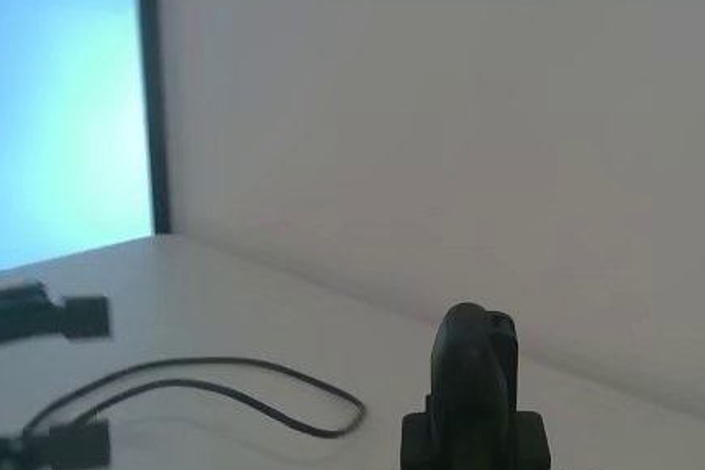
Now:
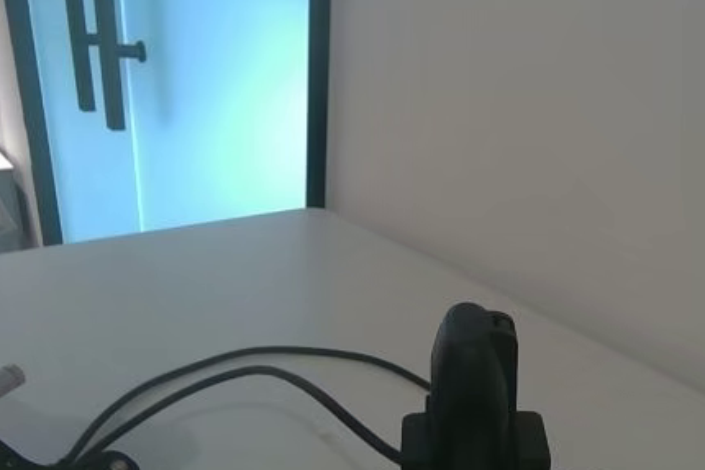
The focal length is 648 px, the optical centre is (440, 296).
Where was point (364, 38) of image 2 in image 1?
[193, 77]
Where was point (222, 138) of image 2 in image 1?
[43, 172]
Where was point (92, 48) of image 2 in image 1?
out of view
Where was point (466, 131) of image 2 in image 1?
[299, 158]
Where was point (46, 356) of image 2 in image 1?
out of view
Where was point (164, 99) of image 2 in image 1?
out of view
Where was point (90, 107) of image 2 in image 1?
out of view
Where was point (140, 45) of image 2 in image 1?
out of view
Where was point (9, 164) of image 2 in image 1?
out of view
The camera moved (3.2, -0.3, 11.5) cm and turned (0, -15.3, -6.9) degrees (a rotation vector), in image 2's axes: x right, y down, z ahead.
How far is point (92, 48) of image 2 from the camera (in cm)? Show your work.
Same point in image 1: out of view, so can't triangulate
Estimated depth ≈ 120.4 cm
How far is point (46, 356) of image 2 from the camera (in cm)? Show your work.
Same point in image 1: out of view, so can't triangulate
Estimated depth ≈ 42.5 cm
